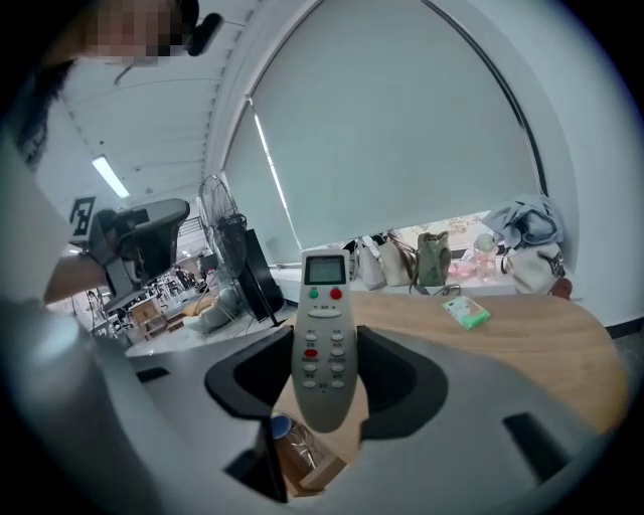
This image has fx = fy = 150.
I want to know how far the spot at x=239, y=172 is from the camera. about 199.7 centimetres
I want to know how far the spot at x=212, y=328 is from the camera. about 166.3 centimetres
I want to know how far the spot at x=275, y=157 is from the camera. about 132.0 centimetres
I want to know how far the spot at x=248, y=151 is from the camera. about 164.3 centimetres
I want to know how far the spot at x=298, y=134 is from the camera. about 103.4 centimetres
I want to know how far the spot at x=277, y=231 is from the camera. about 176.7 centimetres
